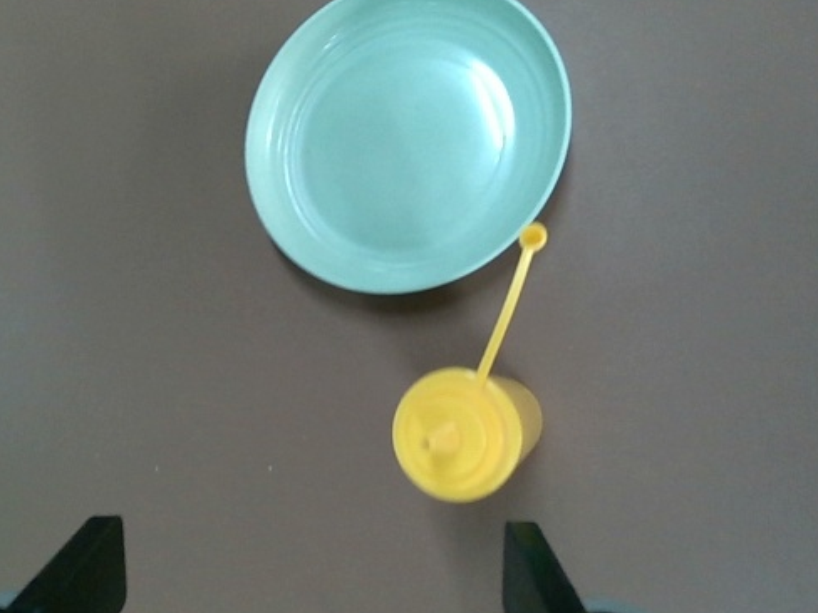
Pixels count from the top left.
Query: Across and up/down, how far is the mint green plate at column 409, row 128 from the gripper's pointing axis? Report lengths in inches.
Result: It's 1.7 inches to the right and 5.4 inches up.
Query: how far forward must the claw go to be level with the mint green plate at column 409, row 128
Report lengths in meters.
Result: Close to 0.256 meters.
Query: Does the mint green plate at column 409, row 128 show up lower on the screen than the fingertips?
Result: No.
